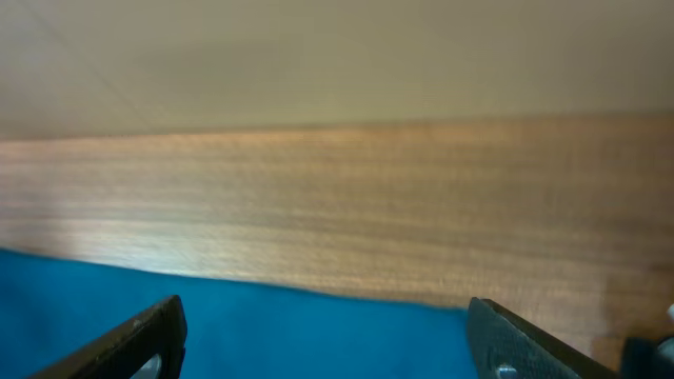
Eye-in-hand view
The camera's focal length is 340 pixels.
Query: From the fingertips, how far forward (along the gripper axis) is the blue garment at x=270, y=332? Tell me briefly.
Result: Looks like 11.2 cm.
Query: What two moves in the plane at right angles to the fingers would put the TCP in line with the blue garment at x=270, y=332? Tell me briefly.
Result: Jog 4.8 cm left and 13.0 cm down.
